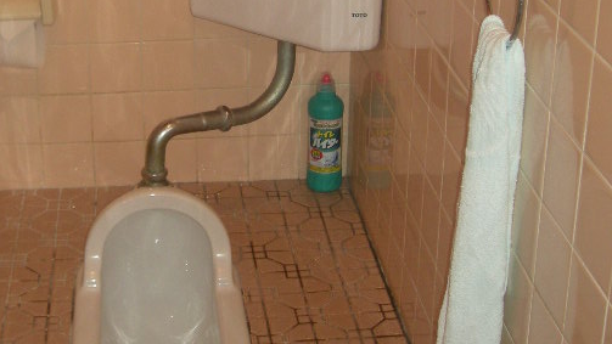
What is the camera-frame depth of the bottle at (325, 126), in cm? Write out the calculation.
Opposite edges: (326, 73), (324, 193)
True span across the view ≈ 22.7 cm
Apparent span = √((326 - 324)² + (193 - 73)²) = 120 px
Focal length ≈ 1260 px
Depth = focal length · true span / apparent span = 1260 · 22.7 / 120 = 238.3 cm
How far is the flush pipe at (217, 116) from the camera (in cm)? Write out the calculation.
Opposite edges: (141, 172), (295, 62)
True span across the view ≈ 34.4 cm
Apparent span = √((295 - 141)² + (172 - 62)²) = 189 px
Depth = focal length · true span / apparent span = 1260 · 34.4 / 189 = 229.3 cm
